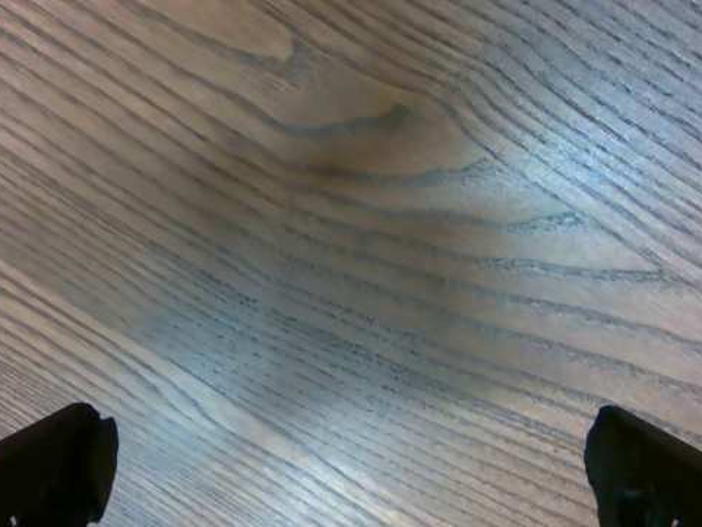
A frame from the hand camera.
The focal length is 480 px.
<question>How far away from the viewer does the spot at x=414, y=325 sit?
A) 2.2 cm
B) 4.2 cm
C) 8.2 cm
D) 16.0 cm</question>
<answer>D) 16.0 cm</answer>
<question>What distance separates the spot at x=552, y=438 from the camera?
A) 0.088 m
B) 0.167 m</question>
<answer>B) 0.167 m</answer>
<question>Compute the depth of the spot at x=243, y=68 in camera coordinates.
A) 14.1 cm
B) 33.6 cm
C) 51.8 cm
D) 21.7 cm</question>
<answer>A) 14.1 cm</answer>
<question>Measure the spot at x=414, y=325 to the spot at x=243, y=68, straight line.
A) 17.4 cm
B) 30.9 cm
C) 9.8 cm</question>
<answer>C) 9.8 cm</answer>
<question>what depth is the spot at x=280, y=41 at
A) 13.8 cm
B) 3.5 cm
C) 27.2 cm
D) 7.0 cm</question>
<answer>A) 13.8 cm</answer>
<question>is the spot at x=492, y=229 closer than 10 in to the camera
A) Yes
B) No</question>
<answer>A) Yes</answer>
